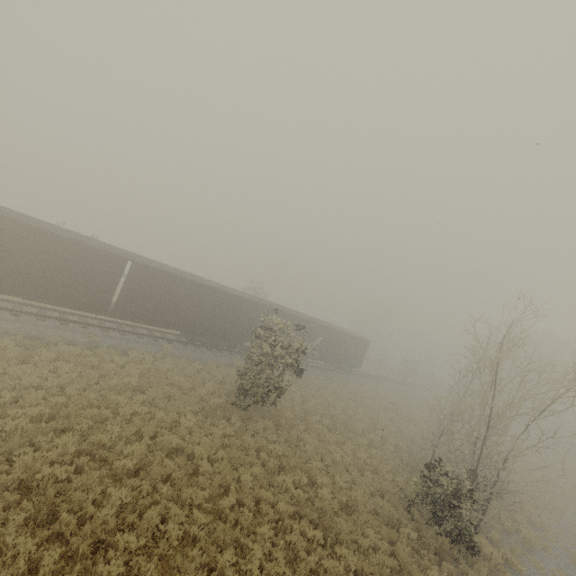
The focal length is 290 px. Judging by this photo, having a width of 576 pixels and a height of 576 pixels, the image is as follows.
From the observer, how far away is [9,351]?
40.2 feet

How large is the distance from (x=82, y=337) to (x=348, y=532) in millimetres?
15720

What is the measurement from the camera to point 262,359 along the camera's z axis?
14.1 metres

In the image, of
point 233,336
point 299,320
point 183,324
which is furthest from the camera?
point 299,320

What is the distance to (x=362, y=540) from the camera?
972 cm

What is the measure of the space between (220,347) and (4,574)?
17.9 meters

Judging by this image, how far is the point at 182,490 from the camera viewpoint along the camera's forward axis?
8.33 m

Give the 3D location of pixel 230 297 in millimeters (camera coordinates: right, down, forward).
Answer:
(-4288, 709, 21609)

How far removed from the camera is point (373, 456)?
16.1m

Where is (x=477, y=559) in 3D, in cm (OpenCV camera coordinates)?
(712, 1020, 1083)

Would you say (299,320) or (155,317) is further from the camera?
(299,320)

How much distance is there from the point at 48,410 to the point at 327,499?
10.3 m

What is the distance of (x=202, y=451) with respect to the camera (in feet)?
34.4

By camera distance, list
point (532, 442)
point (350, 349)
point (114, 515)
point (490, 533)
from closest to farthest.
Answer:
point (114, 515) < point (490, 533) < point (350, 349) < point (532, 442)

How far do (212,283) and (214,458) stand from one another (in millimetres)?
12902

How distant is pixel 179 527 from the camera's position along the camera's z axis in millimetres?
7492

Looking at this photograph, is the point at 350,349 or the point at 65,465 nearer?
the point at 65,465

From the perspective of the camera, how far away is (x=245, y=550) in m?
7.93

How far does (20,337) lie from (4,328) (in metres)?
1.37

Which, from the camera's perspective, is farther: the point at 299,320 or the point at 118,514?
the point at 299,320

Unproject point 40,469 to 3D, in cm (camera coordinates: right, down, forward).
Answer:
(-658, 483, 767)
